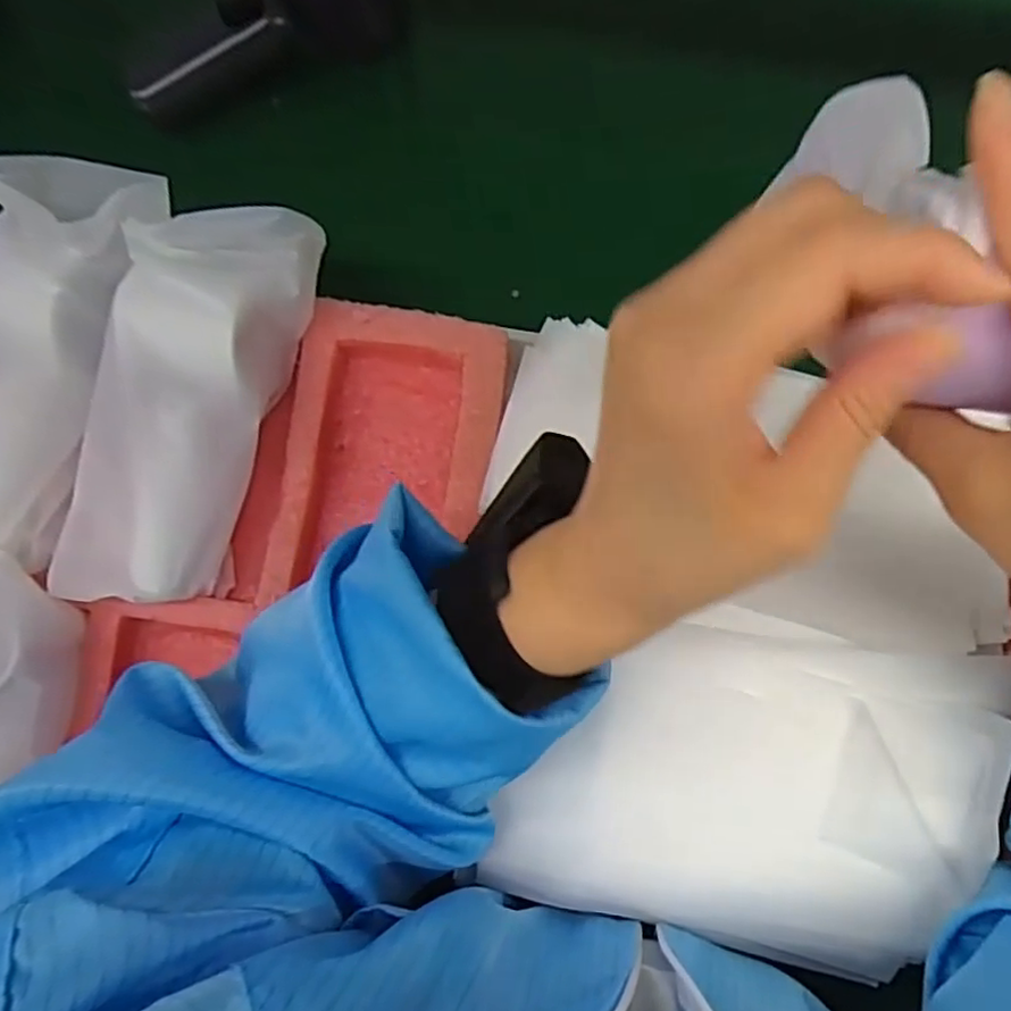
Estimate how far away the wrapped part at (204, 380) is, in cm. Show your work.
Endpoints: (232, 208), (146, 603)
Real size ≈ 18.7 cm
Size in the image = √((232 - 146)² + (603 - 208)²) = 404 px
Focal length ≈ 710 px
Distance from the camera = focal length × real size / size in the image = 710 × 18.7 / 404 = 32.9 cm
